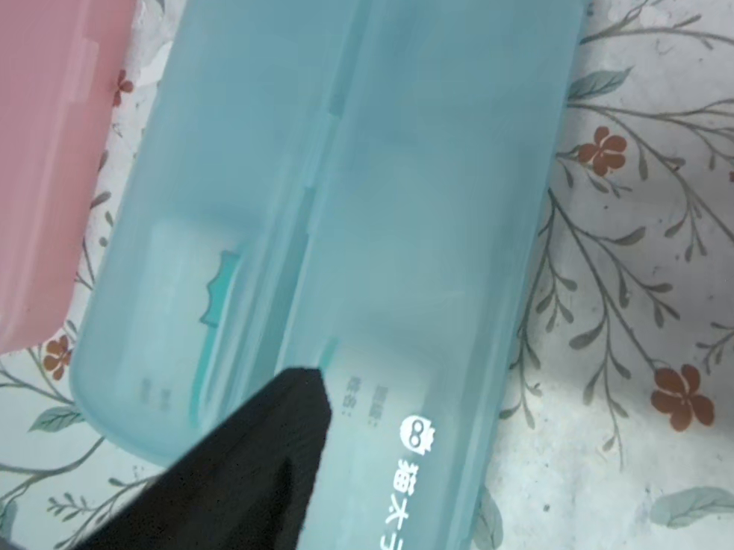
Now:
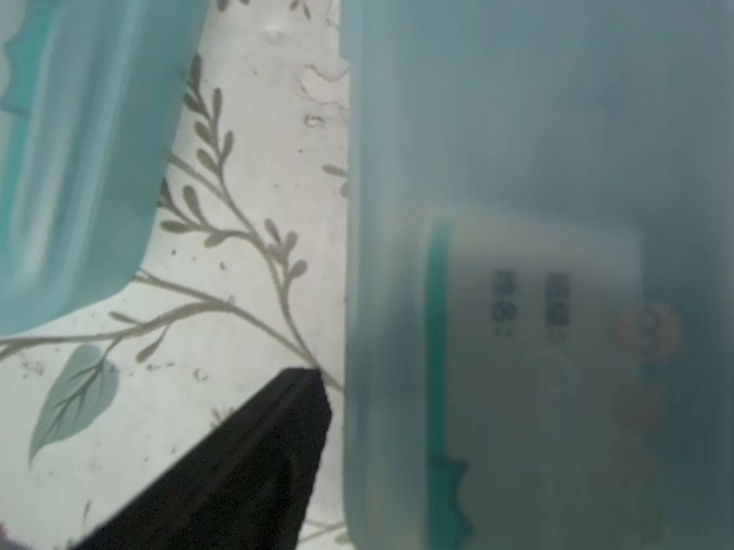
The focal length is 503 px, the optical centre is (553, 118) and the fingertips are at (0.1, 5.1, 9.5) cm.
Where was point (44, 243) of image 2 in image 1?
[217, 407]
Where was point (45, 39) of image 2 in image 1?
[230, 280]
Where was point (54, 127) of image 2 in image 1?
[230, 332]
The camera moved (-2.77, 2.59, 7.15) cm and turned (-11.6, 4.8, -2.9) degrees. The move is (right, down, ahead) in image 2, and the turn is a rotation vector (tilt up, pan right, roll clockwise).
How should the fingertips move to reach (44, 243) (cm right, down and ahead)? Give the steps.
Same point in image 1: (217, 407)
Lens distortion: small
Corrected for the turn = (217, 407) rotated by (11.6, -4.8, 2.9) degrees = (174, 280)
Parallax in x = 174 - 44 = 130 px
Pixels from centre = 174 - 553 = -379 px
Depth = (focal length * move right - pixels from centre * move ahead) / parallax = (503 * (-2.77) - (-379) * 7.15) / 130 = (-1393.31 - (-2709.85)) / 130 = 1316.54 / 130 = 10.1 cm
Right of the camera: about -10.3 cm
Down from the camera: about 2.4 cm
Offset = (right, down, depth) - fingertips = (-10.3, 2.4, 10.1) - (0.1, 5.1, 9.5) = (-10.4, -2.7, 0.6) cm
Between the fingers? no
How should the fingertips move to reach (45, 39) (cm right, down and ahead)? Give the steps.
Same point in image 1: (230, 280)
Lens distortion: small
Corrected for the turn = (230, 280) rotated by (11.6, -4.8, 2.9) degrees = (177, 162)
Parallax in x = 177 - 45 = 132 px
Pixels from centre = 177 - 553 = -376 px
Depth = (focal length * move right - pixels from centre * move ahead) / parallax = (503 * (-2.77) - (-376) * 7.15) / 132 = (-1393.31 - (-2688.4)) / 132 = 1295.09 / 132 = 9.8 cm
Right of the camera: about -9.9 cm
Down from the camera: about -1.4 cm
Offset = (right, down, depth) - fingertips = (-9.9, -1.4, 9.8) - (0.1, 5.1, 9.5) = (-10.0, -6.5, 0.3) cm
Between the fingers? no
